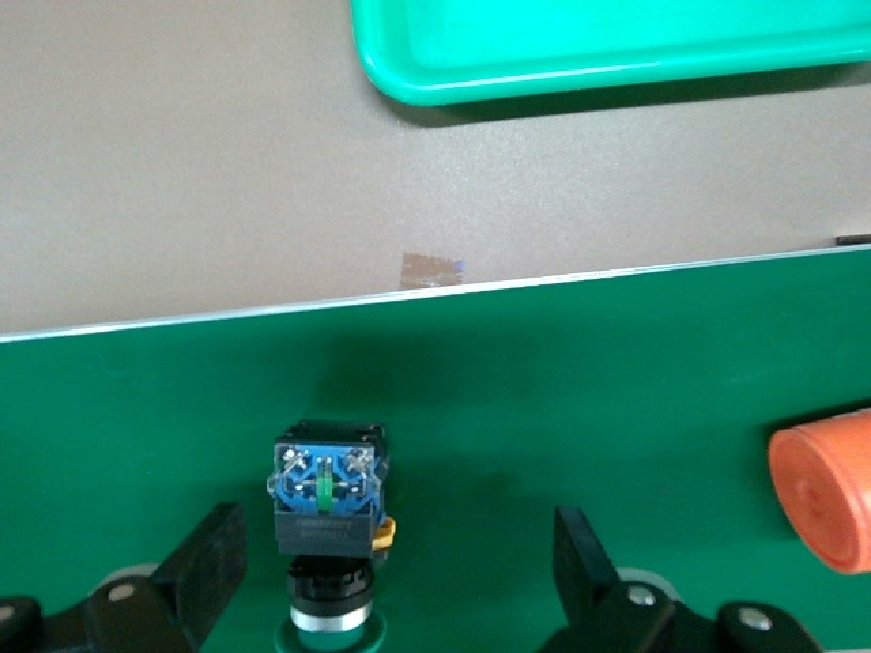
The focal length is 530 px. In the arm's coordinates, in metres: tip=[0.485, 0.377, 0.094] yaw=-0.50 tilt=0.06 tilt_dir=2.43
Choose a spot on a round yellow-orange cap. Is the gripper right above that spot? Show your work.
Round yellow-orange cap: pixel (818, 459)
Where the gripper would land: (413, 483)
Offset right in the picture ≈ 0.128 m
Offset up in the picture ≈ 0.019 m
Picture right, in the arm's axes = (cos(yaw), sin(yaw)) = (cos(-0.50), sin(-0.50)) = (0.878, -0.479)
Picture up, in the arm's axes = (-sin(yaw), cos(yaw)) = (0.479, 0.878)
Move = offset right × picture right + offset up × picture up = 0.128 × (0.878, -0.479) + 0.019 × (0.479, 0.878) = (0.121, -0.045) m
New position = tip + move = (0.485, 0.377) + (0.121, -0.045) = (0.606, 0.332) m
Length of the move = √(0.121² + (-0.045)²) = 0.129 m
Lined up (within 0.02 m)? 0.129 ≥ 0.02, so no
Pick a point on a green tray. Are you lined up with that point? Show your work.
Green tray: pixel (428, 51)
Where the gripper would land: (413, 483)
Offset right in the picture ≈ 0.003 m
Offset up in the picture ≈ 0.178 m
Picture right, in the arm's axes = (cos(yaw), sin(yaw)) = (cos(-0.50), sin(-0.50)) = (0.878, -0.479)
Picture up, in the arm's axes = (-sin(yaw), cos(yaw)) = (0.479, 0.878)
Move = offset right × picture right + offset up × picture up = 0.003 × (0.878, -0.479) + 0.178 × (0.479, 0.878) = (0.088, 0.155) m
New position = tip + move = (0.485, 0.377) + (0.088, 0.155) = (0.573, 0.532) m
Length of the move = √(0.088² + 0.155²) = 0.178 m
Lined up (within 0.02 m)? 0.178 ≥ 0.02, so no
